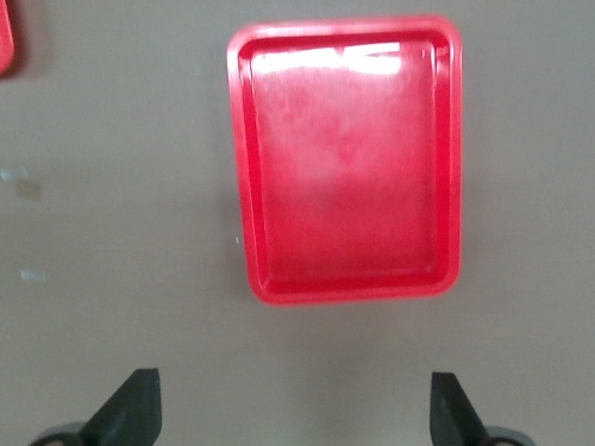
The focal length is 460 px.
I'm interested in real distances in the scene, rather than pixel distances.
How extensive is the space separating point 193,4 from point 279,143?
0.605 ft

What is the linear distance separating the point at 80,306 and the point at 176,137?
262 millimetres

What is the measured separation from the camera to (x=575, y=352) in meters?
0.614

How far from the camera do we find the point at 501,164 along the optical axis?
1.825ft

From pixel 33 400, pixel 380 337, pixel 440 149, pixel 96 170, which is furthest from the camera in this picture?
pixel 33 400

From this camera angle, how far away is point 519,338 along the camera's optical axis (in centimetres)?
61.2

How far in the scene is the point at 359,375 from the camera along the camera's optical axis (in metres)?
0.636

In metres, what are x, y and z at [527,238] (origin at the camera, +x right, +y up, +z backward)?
(0.300, -0.020, -0.578)

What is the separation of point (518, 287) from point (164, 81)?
1.701ft

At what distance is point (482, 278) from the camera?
1.948 feet

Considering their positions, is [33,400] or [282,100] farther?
[33,400]

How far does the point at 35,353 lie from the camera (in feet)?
2.121

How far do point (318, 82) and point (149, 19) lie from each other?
0.676 ft

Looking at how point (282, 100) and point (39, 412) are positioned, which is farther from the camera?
point (39, 412)

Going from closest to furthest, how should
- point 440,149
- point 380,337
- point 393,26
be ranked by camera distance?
1. point 393,26
2. point 440,149
3. point 380,337

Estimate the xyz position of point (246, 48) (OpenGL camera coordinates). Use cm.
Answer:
(-5.6, 19.6, -51.6)

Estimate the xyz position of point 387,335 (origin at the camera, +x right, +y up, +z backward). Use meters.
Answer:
(0.122, -0.153, -0.619)

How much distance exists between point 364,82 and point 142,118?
0.884 ft

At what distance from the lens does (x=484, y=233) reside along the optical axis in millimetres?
579

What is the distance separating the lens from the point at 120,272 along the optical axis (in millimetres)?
613

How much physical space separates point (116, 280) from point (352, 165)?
34.0 cm

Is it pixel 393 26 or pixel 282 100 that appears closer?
pixel 393 26

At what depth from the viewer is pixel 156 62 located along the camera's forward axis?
54.6 centimetres
